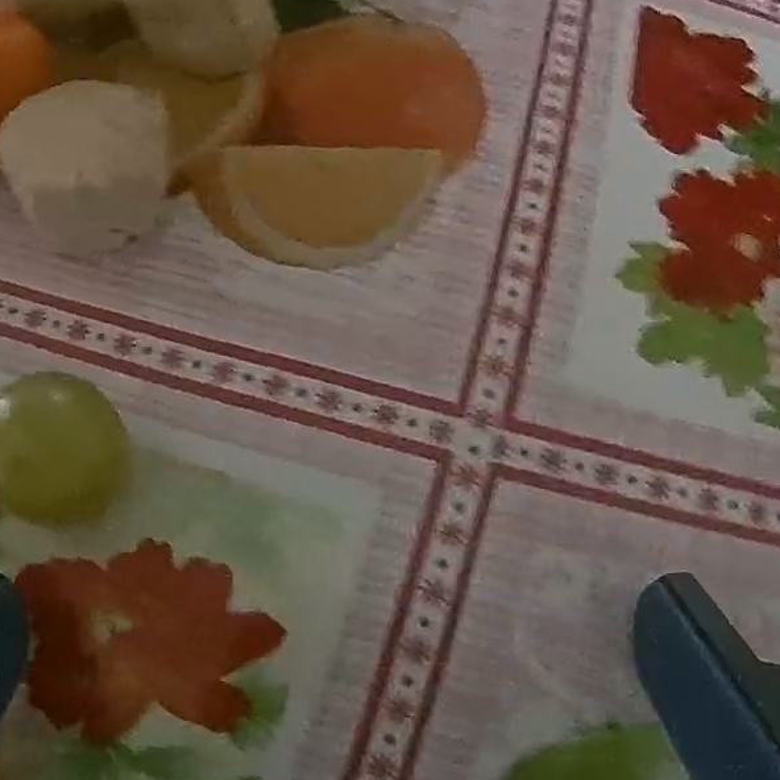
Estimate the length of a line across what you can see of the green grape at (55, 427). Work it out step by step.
Actual span ≈ 2.2 cm
Opposite edges: (55, 373), (55, 523)
Span in the image = 523 − 373 = 150 px
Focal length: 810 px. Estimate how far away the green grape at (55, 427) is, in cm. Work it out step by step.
Distance = focal length × actual span / span in the image = 810 × 2.2 / 150 = 11.9 cm
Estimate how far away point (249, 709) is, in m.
0.112
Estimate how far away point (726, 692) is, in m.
0.081
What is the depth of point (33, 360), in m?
0.136
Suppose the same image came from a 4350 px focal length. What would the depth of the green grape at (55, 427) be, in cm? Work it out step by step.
Distance = focal length × actual span / span in the image = 4350 × 2.2 / 150 = 63.8 cm
